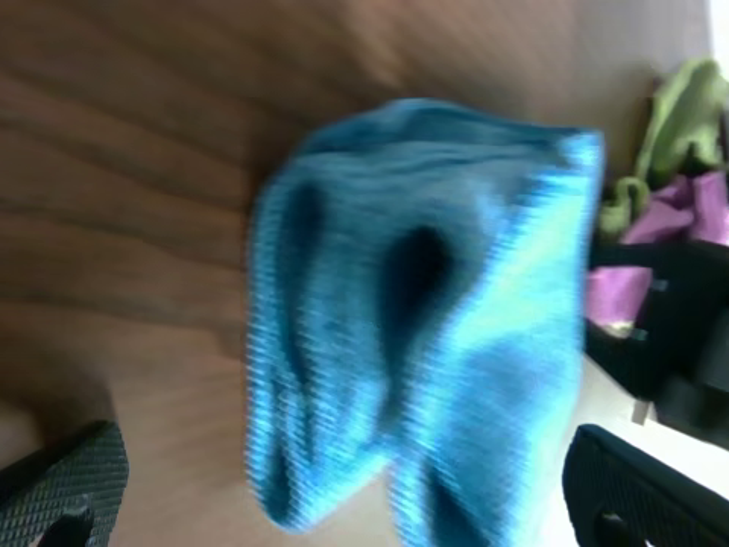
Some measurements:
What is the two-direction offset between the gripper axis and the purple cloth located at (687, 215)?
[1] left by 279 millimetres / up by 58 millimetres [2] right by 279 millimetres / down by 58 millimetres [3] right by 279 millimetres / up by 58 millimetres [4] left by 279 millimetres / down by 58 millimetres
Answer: [2]
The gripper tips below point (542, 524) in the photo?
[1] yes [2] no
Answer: [2]
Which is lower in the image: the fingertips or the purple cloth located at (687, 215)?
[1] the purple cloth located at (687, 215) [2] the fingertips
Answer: [2]
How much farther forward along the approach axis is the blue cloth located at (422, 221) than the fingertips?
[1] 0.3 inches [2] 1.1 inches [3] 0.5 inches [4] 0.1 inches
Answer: [2]
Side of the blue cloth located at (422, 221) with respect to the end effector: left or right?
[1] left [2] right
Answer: [2]
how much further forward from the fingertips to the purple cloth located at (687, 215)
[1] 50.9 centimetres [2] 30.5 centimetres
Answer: [2]
